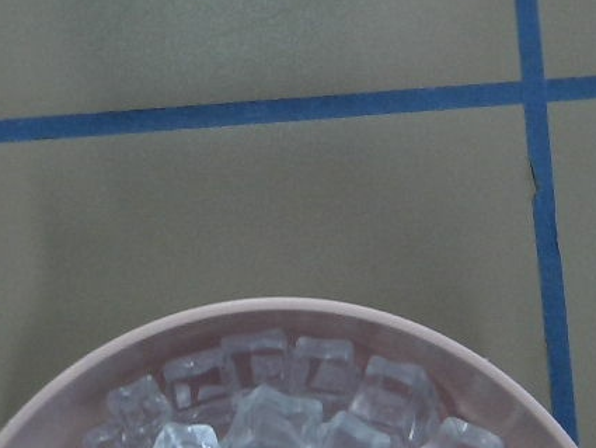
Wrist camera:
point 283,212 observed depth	0.28 meters
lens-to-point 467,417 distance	0.22 meters
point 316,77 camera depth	0.29 meters
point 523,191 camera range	0.29 meters
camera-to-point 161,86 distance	0.28 meters
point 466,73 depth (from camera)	0.29 meters
